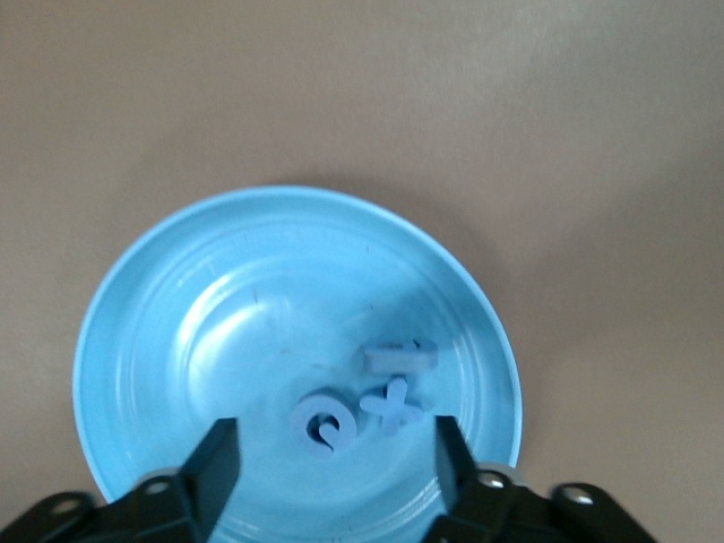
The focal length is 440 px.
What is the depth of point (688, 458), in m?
0.205
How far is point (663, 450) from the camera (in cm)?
20.5
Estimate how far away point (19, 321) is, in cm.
22.3
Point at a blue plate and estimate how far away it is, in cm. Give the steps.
Location: (171, 328)
Edge pixels: (74, 364), (515, 364)
Size in the image = 515 - 74 = 441 px
True size ~ 19.1 cm
Distance from the camera = focal length * true size / size in the image = 440 * 19.1 / 441 = 19.1 cm
